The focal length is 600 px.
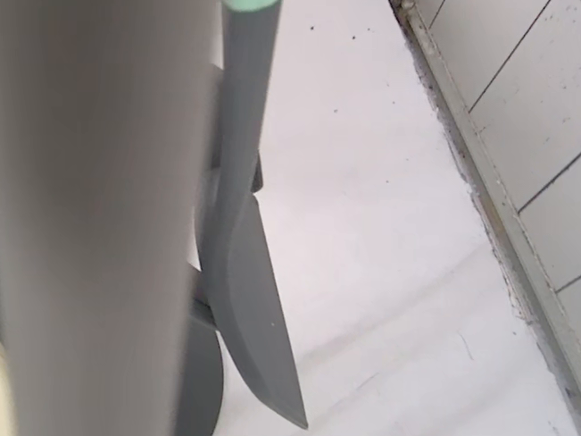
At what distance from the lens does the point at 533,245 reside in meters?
0.496

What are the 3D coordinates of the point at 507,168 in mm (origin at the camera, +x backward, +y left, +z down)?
(-504, -143, -37)

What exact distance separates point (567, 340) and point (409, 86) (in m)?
0.179

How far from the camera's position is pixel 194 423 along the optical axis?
355mm

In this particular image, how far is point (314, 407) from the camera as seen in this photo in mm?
376

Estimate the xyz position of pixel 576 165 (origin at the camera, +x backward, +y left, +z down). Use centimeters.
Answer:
(-44.3, -16.1, -3.4)

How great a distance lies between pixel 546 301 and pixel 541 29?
0.165 m

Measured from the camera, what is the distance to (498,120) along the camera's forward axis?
1.642ft

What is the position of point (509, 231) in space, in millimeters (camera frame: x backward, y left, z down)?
(-499, -140, 5)

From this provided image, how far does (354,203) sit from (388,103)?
8.2 cm

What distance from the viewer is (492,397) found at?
1.308 feet

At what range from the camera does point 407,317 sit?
408 mm

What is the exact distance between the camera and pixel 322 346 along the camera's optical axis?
0.391m

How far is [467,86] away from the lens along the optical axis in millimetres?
528

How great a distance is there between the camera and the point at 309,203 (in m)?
0.428
